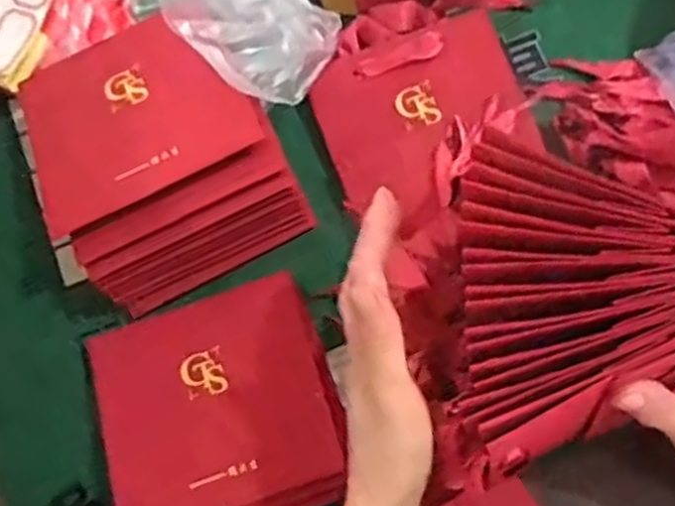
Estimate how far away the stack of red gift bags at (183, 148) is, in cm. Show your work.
Opposite edges: (94, 46), (212, 280)
Actual size: about 17.0 cm
Size in the image = sqrt((212 - 94)^2 + (280 - 46)^2) = 262 px
Focal length: about 750 px
Distance = focal length * actual size / size in the image = 750 * 17.0 / 262 = 48.7 cm
